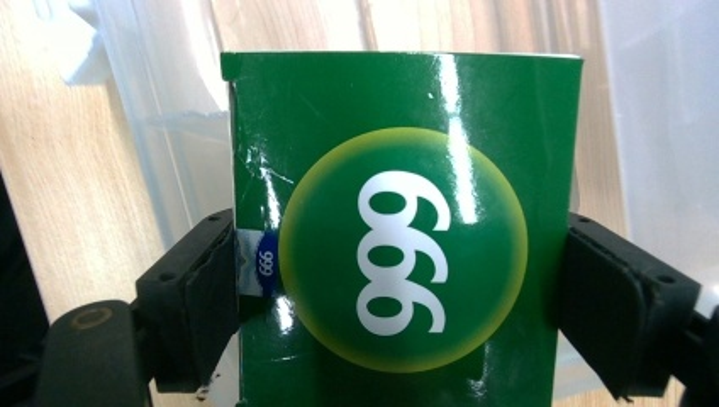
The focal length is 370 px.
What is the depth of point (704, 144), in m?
0.214
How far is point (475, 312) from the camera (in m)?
0.079
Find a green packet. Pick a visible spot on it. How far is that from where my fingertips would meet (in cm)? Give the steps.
Where the fingertips would meet: at (388, 224), depth ≈ 11.2 cm
Green packet: at (402, 150), depth ≈ 7.4 cm
Forward = object depth - fingertip depth = 7.4 - 11.2 = -3.8 cm
Right of the fingertips ≈ 0.0 cm
Down from the fingertips ≈ -1.7 cm
Total distance = sqrt(forward^2 + right^2 + down^2) = sqrt((-3.8)^2 + 0.0^2 + (-1.7)^2) = 4.2 cm
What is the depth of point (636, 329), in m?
0.063
